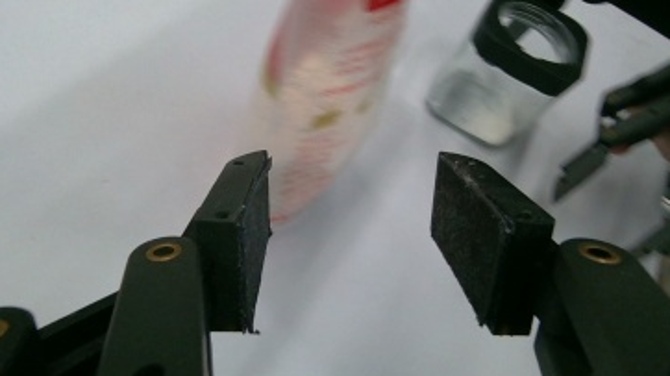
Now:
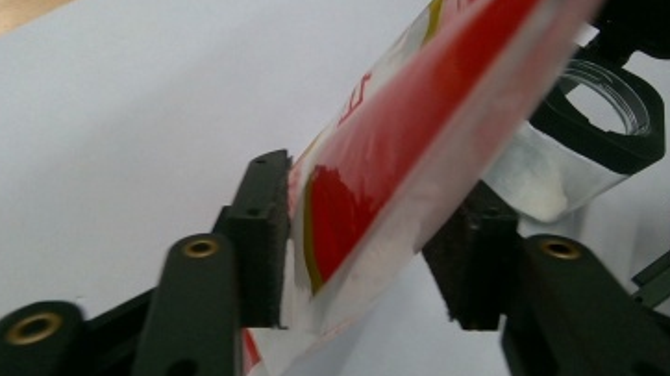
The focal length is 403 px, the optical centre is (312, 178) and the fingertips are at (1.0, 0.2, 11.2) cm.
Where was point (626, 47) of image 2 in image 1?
out of view
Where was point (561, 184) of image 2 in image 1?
[510, 114]
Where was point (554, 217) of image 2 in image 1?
[502, 140]
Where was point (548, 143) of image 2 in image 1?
[496, 74]
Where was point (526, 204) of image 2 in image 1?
[479, 130]
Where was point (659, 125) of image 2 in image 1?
[582, 55]
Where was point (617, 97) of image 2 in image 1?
[554, 34]
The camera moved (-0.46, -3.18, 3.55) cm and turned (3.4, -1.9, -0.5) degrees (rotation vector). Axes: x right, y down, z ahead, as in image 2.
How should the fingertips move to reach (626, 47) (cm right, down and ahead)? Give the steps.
In image 1: out of view, so can't triangulate
Depth ≈ 23.8 cm
Right of the camera ≈ 18.7 cm
Down from the camera ≈ -7.8 cm
From the fingertips = (right, down, depth) - fingertips = (18.7, -7.8, 23.8) - (1.0, 0.2, 11.2) = (17.7, -8.0, 12.6) cm
Is that point where the fingertips would close? no
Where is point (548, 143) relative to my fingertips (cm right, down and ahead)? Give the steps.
In image 1: (496, 74)
Lens distortion: small
Without the rotation = (496, 74) rotated by (-3.4, 1.9, 0.5) degrees = (511, 99)
Shift in y = 99 - 143 = -44 px
Pixels from centre = 99 - 178 = -79 px
Depth = (focal length · move down - pixels from centre · move ahead) / shift = (403 · (-3.18) - (-79) · 3.55) / (-44) = (-1281.54 - (-280.45)) / (-44) = -1001.09 / (-44) = 22.8 cm
Right of the camera = (x - centre x) · depth / focal length = (548 - 312) · 22.8 / 403 = 13.4 cm
Down from the camera = (y - centre y) · depth / focal length = (143 - 178) · 22.8 / 403 = -2.0 cm
From the fingertips = (right, down, depth) - fingertips = (13.4, -2.0, 22.8) - (1.0, 0.2, 11.2) = (12.4, -2.2, 11.6) cm
Is that point where the fingertips would close? no
